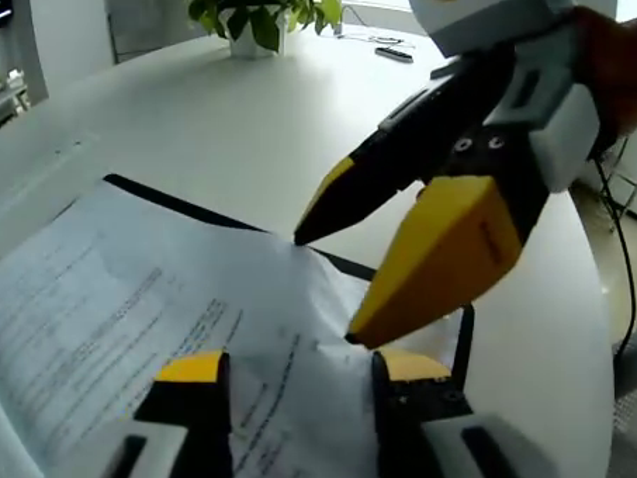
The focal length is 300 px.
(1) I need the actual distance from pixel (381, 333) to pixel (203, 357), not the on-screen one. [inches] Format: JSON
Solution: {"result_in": 2.8}
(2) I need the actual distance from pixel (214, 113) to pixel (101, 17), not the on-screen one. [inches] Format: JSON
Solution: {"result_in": 108.6}
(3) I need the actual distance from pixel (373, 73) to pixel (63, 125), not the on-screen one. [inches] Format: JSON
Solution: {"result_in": 22.8}
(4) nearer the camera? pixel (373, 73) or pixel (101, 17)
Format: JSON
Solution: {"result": "pixel (373, 73)"}
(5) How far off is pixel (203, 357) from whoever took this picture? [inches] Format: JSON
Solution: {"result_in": 4.0}
